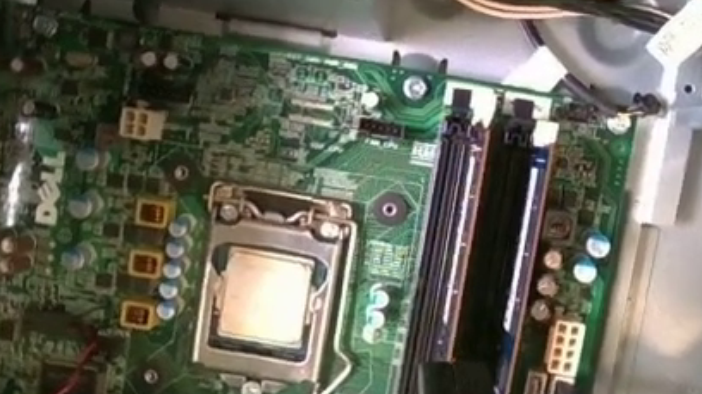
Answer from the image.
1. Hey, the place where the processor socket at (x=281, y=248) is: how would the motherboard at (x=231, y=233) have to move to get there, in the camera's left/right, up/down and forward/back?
right by 1.7 cm, down by 0.5 cm, forward by 0.0 cm
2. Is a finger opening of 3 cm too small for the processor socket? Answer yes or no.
yes
